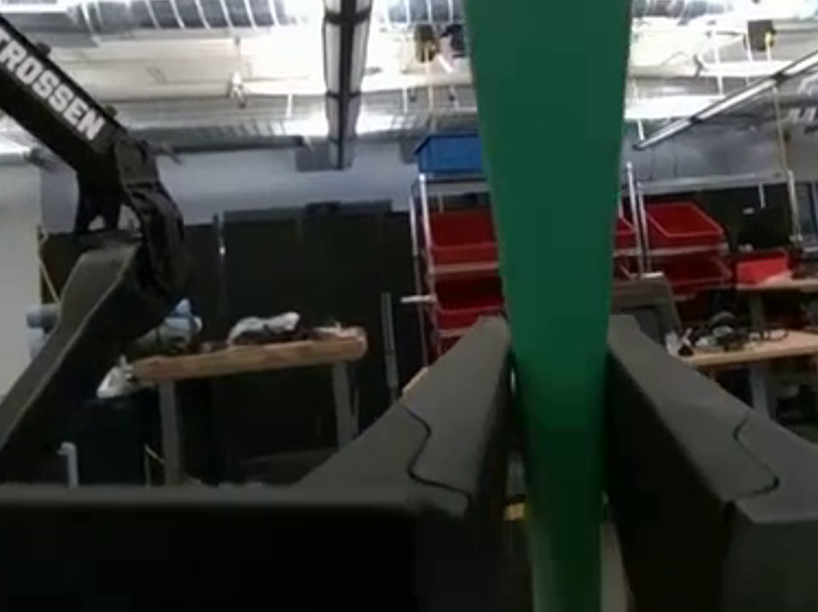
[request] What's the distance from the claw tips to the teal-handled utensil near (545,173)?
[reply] 4.3 cm.
